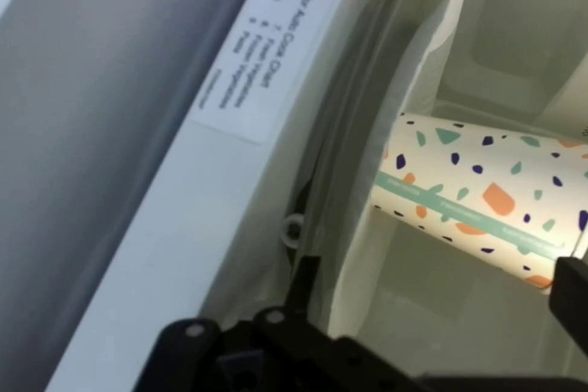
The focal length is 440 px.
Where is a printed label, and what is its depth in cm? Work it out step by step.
Pixel: (271, 38)
Edges: (225, 40), (297, 76)
Span in pixels = sqrt((297 - 225)^2 + (76 - 40)^2) = 80 px
Physical span ≈ 2.6 cm
Depth = focal length * physical span / span in pixels = 440 * 2.6 / 80 = 14.3 cm
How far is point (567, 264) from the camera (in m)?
0.153
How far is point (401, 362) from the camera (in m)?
0.418
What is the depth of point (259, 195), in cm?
12.9
